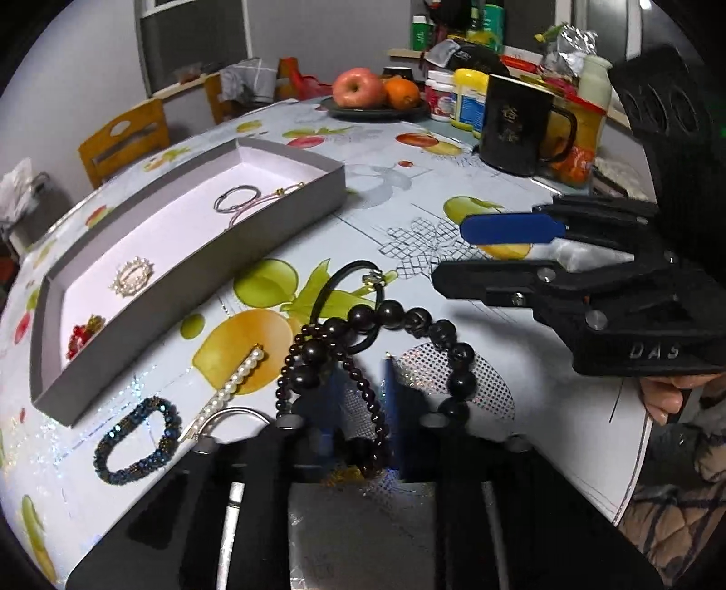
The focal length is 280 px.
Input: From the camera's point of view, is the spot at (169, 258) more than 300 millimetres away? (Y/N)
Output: N
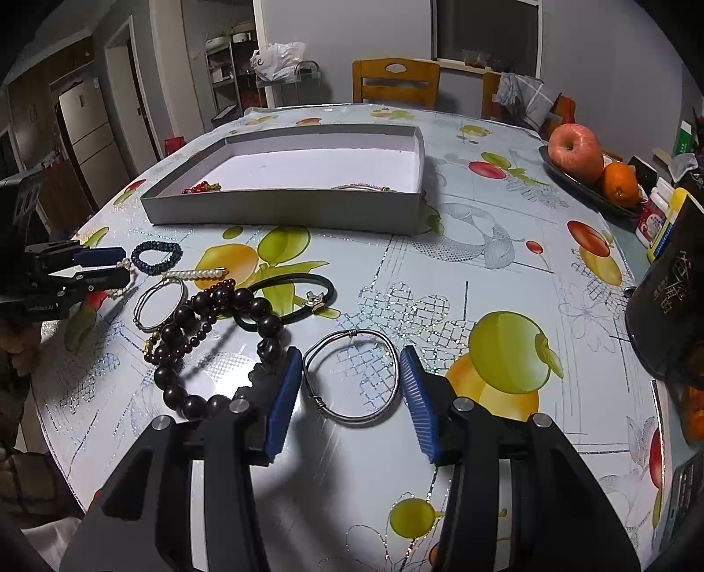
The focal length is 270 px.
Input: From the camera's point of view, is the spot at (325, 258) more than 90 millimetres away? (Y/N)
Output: Y
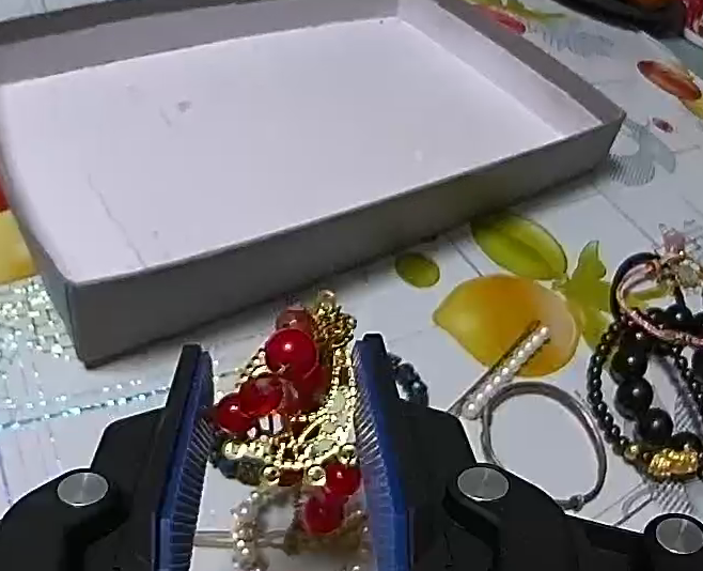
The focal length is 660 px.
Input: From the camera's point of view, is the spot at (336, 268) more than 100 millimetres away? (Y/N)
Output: Y
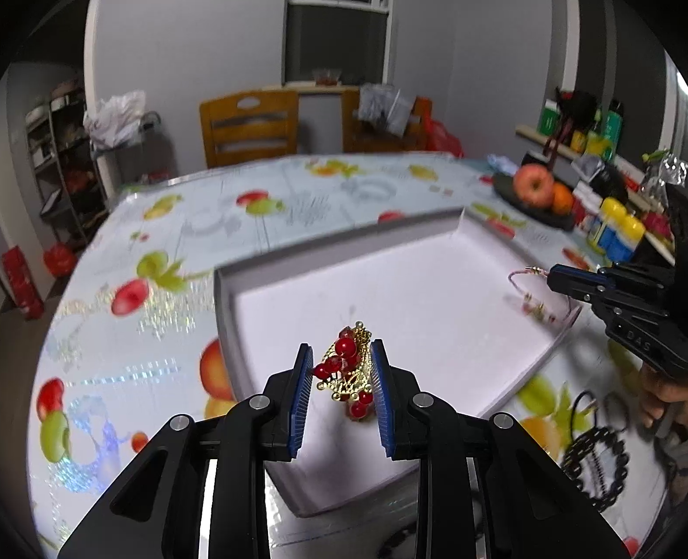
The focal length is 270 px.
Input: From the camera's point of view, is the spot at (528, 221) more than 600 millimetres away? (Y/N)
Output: N
